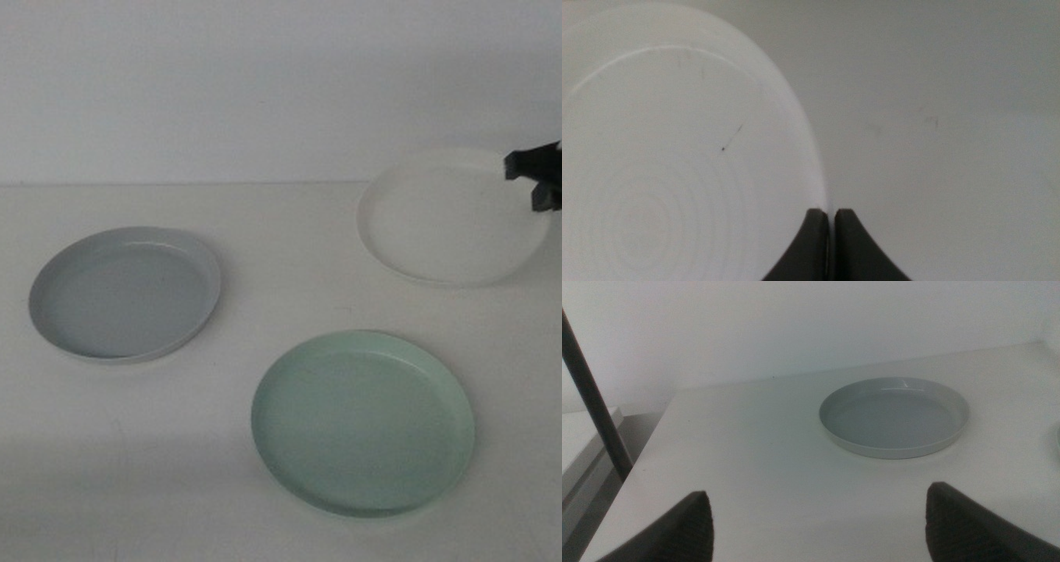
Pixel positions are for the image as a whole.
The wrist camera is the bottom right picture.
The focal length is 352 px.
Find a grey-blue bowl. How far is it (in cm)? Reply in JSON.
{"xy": [895, 415], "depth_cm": 47.7}
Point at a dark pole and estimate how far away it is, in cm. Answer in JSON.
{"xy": [594, 398], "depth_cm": 39.1}
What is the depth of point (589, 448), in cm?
50.2
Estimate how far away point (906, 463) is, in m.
0.39
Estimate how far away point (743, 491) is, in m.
0.38
